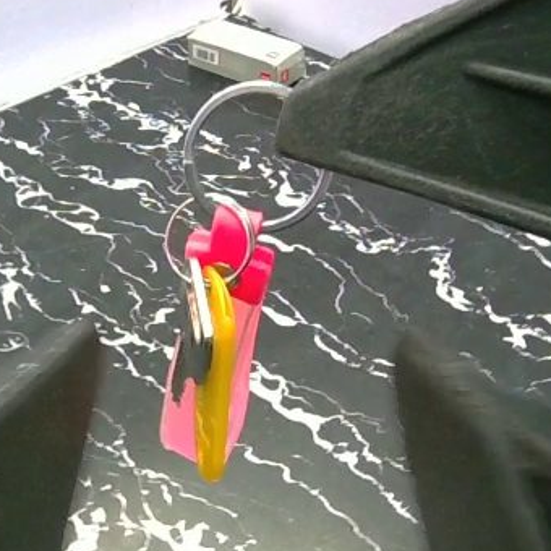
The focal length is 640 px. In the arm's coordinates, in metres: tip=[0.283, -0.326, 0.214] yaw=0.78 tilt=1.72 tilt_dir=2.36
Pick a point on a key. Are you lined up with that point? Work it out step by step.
Key: pixel (213, 405)
Spot straight below the gripper: (243, 344)
Offset right in the picture ~ -0.006 m
Offset up in the picture ~ -0.024 m
Picture right, in the arm's axes = (cos(yaw), sin(yaw)) = (cos(0.78), sin(0.78)) = (0.711, 0.703)
Picture up, in the arm's axes = (-sin(yaw), cos(yaw)) = (-0.703, 0.711)
Move = offset right * picture right + offset up * picture up = -0.006 * (0.711, 0.703) + (-0.024) * (-0.703, 0.711) = (0.013, -0.021) m
Target = tip + move = (0.283, -0.326) + (0.013, -0.021) = (0.296, -0.347) m
Distance to move = sqrt(0.013**2 + (-0.021)**2) = 0.025 m
Lined up (within 0.02 m)? 0.025 >= 0.02, so no
